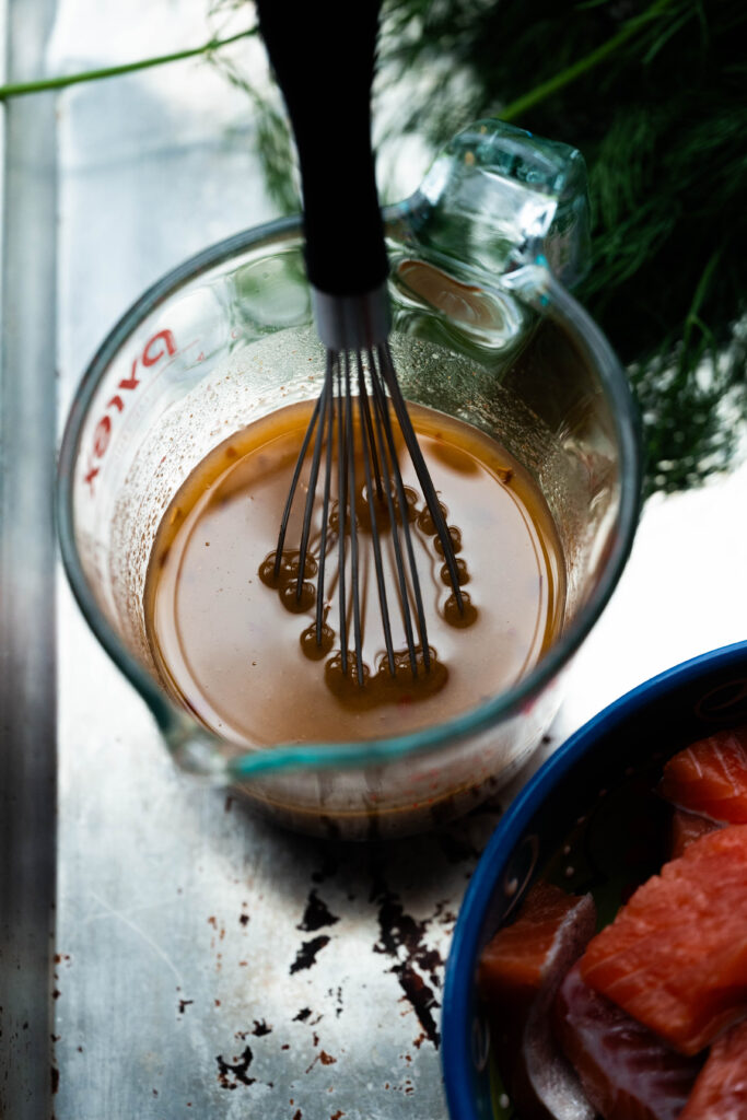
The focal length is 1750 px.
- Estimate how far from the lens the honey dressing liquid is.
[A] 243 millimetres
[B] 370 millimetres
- [B] 370 millimetres
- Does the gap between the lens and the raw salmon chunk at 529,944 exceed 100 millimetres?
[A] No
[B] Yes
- [B] Yes
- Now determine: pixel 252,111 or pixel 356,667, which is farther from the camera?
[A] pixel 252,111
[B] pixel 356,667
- [A] pixel 252,111
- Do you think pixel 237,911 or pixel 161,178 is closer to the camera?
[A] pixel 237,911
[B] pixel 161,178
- [A] pixel 237,911
